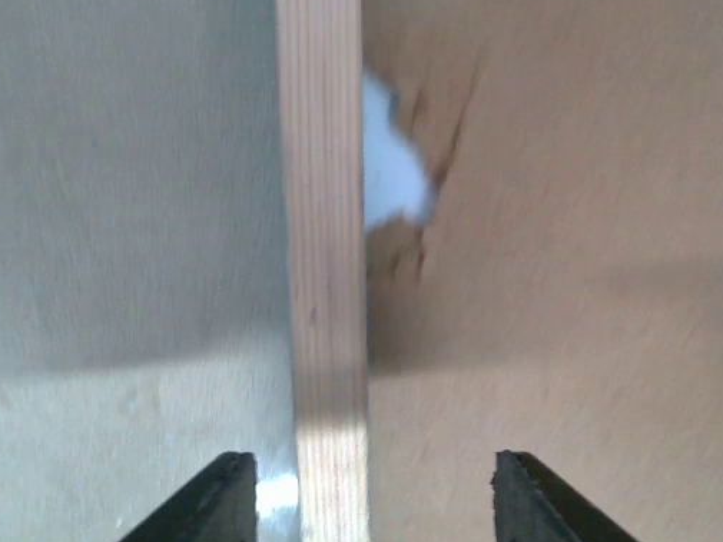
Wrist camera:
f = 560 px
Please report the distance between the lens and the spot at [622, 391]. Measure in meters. 0.126m
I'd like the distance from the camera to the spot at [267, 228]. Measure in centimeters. 11.8cm
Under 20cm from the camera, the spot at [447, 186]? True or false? true
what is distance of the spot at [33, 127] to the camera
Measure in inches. 4.3in
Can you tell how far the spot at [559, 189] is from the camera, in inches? 4.6in
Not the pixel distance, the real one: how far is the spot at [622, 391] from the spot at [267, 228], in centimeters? 8.8cm
